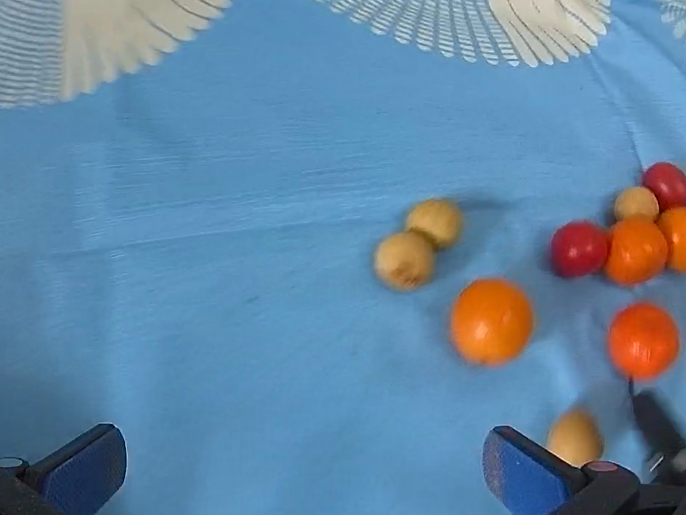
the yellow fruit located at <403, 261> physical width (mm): 26
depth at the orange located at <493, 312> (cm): 21.8
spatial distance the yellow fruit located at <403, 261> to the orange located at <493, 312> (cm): 4.5
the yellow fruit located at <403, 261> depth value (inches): 9.3
